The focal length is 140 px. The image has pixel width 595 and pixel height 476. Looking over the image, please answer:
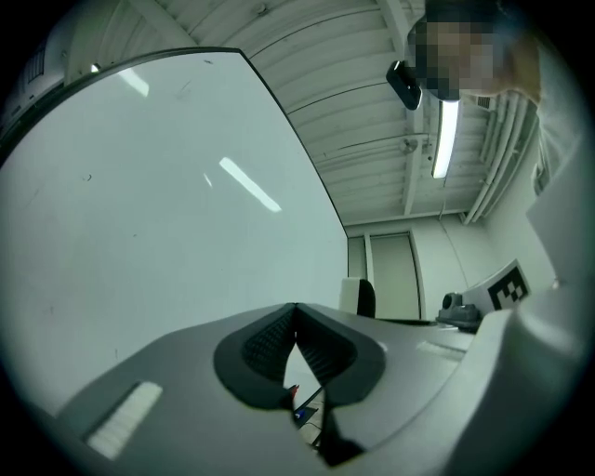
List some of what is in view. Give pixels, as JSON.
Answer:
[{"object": "tube light", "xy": [446, 129]}]

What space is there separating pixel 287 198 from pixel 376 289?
2034mm

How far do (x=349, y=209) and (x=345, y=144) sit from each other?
1049 millimetres

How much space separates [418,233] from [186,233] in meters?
2.566

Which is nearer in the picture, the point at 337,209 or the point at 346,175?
the point at 346,175

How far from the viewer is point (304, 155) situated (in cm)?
44.6

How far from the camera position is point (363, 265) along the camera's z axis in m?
2.009

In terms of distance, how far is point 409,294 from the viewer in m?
1.563

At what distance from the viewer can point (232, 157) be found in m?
0.196

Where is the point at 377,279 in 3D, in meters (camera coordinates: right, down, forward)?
(1.173, 0.612, 1.833)

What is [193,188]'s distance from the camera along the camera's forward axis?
5.60 inches

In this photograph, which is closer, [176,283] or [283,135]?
[176,283]

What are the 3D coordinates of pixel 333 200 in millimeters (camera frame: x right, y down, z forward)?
(537, -553, 2014)

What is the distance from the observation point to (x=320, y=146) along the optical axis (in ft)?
4.463

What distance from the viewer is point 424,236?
1.700 meters

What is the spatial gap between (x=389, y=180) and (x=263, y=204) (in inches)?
75.96

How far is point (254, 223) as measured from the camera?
229 millimetres

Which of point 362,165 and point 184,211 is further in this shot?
point 362,165
